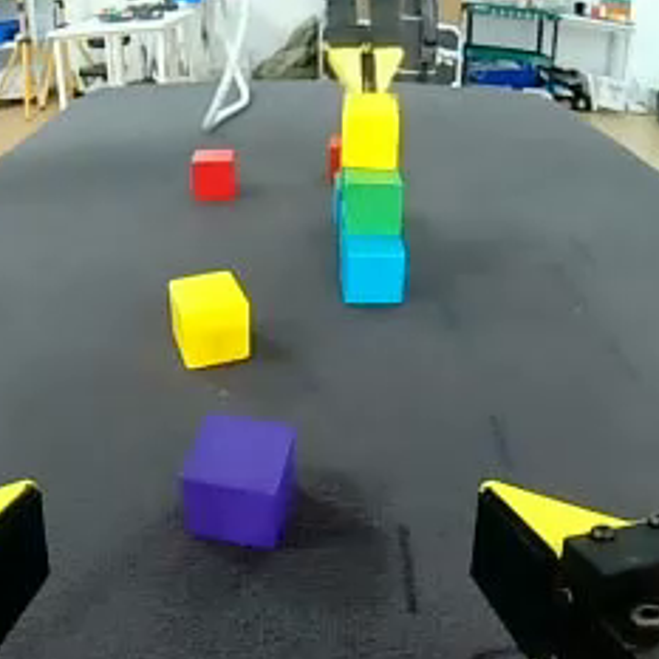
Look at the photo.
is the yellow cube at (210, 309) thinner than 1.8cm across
No
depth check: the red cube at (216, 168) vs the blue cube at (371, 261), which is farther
The red cube, I'd say.
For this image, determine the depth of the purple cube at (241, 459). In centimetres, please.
Approximately 17.5cm.
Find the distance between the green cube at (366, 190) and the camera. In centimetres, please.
Roughly 30.1cm from the viewpoint.
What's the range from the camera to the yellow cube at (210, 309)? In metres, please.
The depth is 0.254m.
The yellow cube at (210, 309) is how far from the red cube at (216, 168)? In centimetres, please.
Just about 19.8cm.
